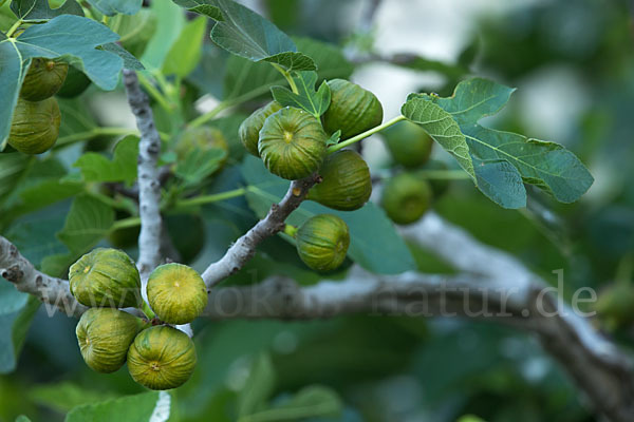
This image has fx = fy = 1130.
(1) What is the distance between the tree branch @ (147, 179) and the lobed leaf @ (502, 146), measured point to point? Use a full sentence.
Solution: The segment joining the tree branch @ (147, 179) and the lobed leaf @ (502, 146) has a length of 23.0 cm.
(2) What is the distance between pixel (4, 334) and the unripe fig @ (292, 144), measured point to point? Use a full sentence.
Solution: The segment joining pixel (4, 334) and the unripe fig @ (292, 144) has a length of 28.5 cm.
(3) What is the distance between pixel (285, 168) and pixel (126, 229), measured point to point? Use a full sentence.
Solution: The segment joining pixel (285, 168) and pixel (126, 229) has a length of 26.4 cm.
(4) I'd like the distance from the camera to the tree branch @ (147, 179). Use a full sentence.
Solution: Measured from the camera, the tree branch @ (147, 179) is 69.3 cm away.
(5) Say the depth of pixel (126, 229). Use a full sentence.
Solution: The z-distance from the camera to pixel (126, 229) is 79.6 cm.
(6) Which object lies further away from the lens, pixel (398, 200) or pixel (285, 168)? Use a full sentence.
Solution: Of pixel (398, 200) and pixel (285, 168), the one farther from the camera is pixel (398, 200).
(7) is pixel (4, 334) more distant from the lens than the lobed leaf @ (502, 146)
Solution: yes
